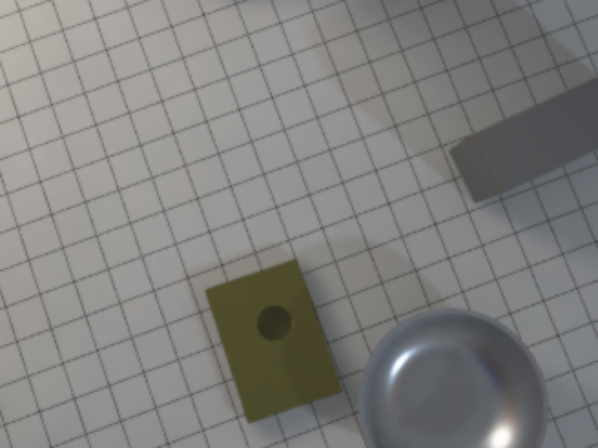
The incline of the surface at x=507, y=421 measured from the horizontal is 46 deg.
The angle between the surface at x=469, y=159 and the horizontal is 90 deg.
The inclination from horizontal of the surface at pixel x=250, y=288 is 0 deg.
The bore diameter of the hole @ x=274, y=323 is 2 centimeters.
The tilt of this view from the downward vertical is 6 deg.
